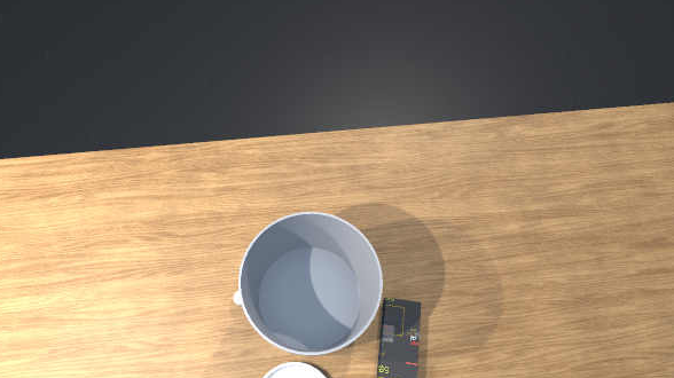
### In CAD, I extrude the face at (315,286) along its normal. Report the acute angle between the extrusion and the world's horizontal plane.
90°

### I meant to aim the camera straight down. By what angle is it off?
25°

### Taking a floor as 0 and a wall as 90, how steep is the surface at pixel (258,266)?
86°

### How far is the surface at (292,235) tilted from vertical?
3°

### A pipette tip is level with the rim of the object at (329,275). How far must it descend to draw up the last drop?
160 mm

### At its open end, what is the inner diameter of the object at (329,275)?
204 mm

